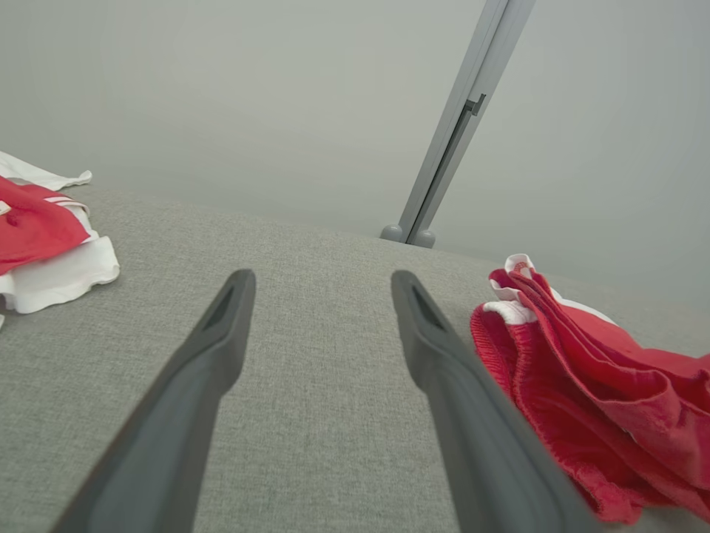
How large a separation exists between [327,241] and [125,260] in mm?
187

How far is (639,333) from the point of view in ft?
1.260

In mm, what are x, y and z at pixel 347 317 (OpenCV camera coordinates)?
(-6, 39, 278)

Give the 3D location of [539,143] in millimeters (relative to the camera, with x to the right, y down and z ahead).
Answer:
(320, -213, 630)

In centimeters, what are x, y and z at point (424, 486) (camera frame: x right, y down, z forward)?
(3.6, 11.6, 19.3)

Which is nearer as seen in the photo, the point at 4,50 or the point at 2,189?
the point at 2,189

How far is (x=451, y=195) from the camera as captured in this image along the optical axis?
0.688 meters

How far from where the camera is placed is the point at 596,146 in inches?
24.94

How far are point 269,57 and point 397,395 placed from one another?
521mm

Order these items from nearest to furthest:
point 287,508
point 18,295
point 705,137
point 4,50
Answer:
point 287,508 < point 18,295 < point 4,50 < point 705,137

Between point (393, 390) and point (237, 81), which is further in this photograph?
point (237, 81)

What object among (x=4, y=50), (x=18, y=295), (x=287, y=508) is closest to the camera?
(x=287, y=508)

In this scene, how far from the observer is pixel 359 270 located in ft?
1.115

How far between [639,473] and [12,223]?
0.409 m

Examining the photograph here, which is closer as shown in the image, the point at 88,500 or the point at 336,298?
the point at 88,500

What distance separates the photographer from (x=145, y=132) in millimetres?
583

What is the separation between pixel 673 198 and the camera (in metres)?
0.697

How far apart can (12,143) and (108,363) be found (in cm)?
66.8

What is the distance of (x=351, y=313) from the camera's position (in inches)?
11.16

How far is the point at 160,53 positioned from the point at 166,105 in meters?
0.077

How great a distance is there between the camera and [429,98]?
57.4 centimetres

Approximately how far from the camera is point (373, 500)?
0.593 feet

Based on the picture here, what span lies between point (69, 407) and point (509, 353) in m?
0.251
